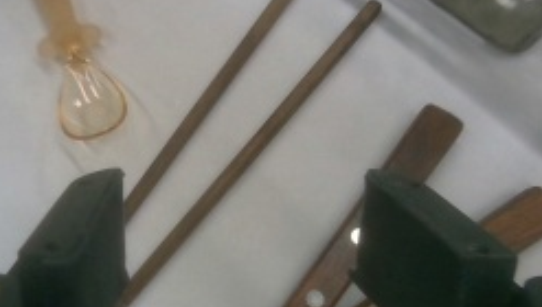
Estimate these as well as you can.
Find the depth of pixel (x=396, y=49).
about 21.1 cm
Please estimate how far the chopsticks at (x=255, y=145) lies from pixel (x=246, y=174).
about 1.2 cm
Is pixel (x=145, y=73) located more distant from the camera compared to pixel (x=233, y=283)?
yep
how far is it pixel (x=396, y=49) to pixel (x=510, y=185)
about 6.9 cm
